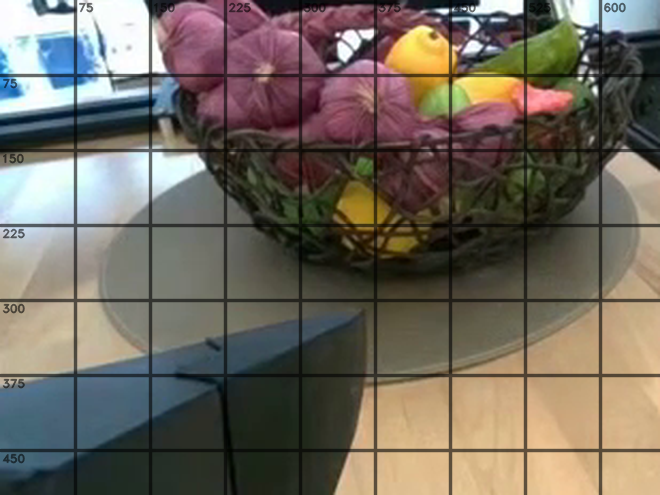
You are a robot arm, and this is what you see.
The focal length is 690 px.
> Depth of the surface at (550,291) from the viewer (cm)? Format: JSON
{"estimate_cm": 37.9}
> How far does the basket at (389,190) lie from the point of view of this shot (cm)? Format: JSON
{"estimate_cm": 37.5}
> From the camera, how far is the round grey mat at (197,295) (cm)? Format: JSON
{"estimate_cm": 44.5}
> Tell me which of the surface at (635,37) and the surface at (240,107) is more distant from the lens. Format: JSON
{"estimate": "surface at (635,37)"}
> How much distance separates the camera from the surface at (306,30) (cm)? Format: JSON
{"estimate_cm": 50.2}
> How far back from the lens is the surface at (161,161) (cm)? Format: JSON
{"estimate_cm": 68.5}
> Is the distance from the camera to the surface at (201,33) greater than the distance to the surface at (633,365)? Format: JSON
{"estimate": true}
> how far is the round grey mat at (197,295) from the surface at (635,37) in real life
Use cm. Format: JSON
{"estimate_cm": 65.2}
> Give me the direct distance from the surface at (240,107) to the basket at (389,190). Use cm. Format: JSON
{"estimate_cm": 9.5}
